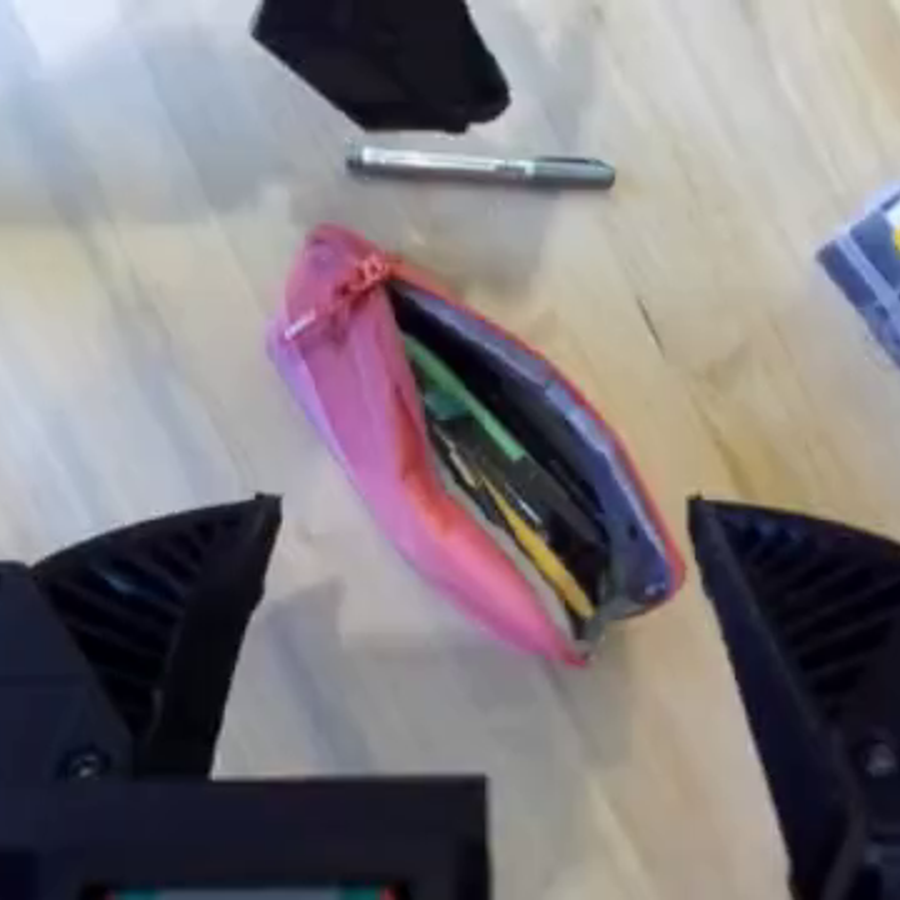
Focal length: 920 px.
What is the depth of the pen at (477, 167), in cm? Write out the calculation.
Physical span ≈ 14.0 cm
Opposite edges: (348, 160), (612, 175)
Apparent span = √((612 − 348)² + (175 − 160)²) = 264 px
Depth = focal length × physical span / apparent span = 920 × 14.0 / 264 = 48.8 cm
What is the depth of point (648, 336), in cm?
49.1
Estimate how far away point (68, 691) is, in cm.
12.0
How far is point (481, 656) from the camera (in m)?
0.46
